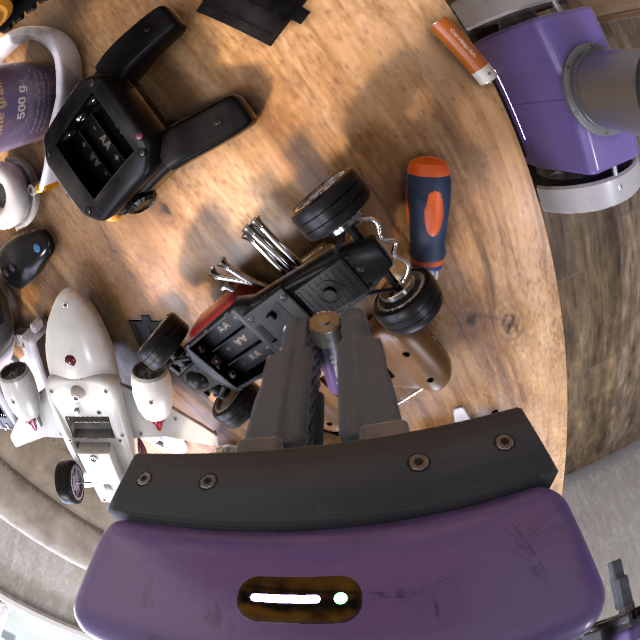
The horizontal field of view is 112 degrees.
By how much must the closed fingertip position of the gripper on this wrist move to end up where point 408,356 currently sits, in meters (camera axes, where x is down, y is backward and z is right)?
(0.018, -0.079, 0.060)

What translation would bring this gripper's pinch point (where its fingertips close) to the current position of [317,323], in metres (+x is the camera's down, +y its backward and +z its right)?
(-0.007, 0.012, -0.006)

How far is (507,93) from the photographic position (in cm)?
53.7

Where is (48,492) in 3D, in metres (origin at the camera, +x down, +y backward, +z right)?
(0.582, -0.727, -0.916)

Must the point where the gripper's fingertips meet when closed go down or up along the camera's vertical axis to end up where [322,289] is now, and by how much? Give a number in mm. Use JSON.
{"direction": "up", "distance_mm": 26}

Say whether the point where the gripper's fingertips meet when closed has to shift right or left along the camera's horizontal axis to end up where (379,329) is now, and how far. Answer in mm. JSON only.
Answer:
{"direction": "right", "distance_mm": 38}

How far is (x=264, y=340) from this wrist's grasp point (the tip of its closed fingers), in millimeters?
75

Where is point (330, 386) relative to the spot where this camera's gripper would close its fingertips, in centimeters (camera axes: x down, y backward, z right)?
(2.5, -1.3, 0.1)

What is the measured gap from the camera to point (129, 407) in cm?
30.2

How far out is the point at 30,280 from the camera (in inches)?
9.89

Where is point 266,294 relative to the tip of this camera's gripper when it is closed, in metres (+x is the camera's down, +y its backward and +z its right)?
(-0.024, -0.041, -0.037)

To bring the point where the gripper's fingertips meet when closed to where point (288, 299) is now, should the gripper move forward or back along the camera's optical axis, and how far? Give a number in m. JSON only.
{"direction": "forward", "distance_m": 0.038}

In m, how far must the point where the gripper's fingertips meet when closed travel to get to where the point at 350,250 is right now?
0.05

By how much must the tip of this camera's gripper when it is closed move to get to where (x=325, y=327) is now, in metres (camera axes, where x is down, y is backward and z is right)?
(-0.006, 0.015, -0.002)

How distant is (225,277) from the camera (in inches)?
8.28

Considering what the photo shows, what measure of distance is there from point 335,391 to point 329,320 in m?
0.05

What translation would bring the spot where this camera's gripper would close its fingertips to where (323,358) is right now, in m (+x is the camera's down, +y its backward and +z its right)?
(0.009, 0.004, -0.003)

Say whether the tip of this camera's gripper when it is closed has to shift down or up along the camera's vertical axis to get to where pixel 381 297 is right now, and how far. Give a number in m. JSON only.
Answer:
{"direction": "up", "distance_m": 0.022}
